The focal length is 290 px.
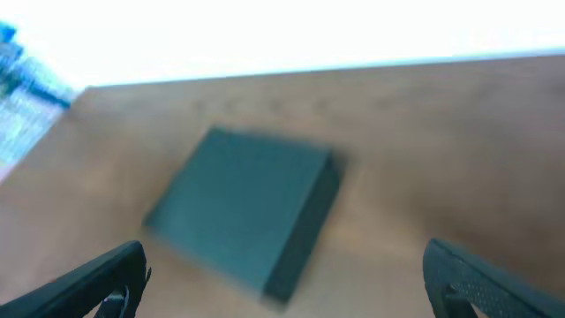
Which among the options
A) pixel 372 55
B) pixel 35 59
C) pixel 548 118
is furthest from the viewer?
pixel 35 59

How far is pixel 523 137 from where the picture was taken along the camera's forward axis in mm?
353

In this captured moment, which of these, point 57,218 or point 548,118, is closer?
point 548,118

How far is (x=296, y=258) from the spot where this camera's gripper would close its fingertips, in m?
0.245

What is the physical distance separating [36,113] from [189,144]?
600 mm

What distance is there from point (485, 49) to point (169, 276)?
0.595m

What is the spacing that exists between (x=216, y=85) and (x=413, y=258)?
0.522m

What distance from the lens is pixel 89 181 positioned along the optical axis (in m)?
0.610

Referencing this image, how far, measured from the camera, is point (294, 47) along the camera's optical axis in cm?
56.1

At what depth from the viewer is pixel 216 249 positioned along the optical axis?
31.7 cm

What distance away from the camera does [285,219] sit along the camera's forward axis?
0.307 metres

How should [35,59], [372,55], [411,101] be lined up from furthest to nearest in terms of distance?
[35,59] > [372,55] > [411,101]

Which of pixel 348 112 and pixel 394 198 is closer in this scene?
pixel 394 198

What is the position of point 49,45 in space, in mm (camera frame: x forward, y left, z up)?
(816, 662, 323)

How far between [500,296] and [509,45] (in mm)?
519

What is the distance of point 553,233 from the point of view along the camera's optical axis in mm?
289

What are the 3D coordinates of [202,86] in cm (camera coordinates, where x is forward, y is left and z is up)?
(66.9, 18.1, 16.7)

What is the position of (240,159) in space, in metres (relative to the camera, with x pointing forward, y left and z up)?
(0.380, 0.052, -0.002)

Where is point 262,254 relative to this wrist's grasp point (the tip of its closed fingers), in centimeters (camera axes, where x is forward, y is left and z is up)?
(20.0, 1.8, -6.5)

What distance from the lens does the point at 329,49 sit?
0.540 m

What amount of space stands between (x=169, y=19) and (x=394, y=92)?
1.570ft

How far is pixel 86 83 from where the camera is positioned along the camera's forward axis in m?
0.911

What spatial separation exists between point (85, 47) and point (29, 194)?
406 millimetres

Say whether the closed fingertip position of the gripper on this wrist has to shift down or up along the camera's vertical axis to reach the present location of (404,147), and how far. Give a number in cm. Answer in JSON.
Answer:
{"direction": "up", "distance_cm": 5.0}

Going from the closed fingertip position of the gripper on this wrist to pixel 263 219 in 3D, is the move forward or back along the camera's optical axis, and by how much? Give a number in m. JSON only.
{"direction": "forward", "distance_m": 0.221}

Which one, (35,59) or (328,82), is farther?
(35,59)

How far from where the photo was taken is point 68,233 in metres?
0.540
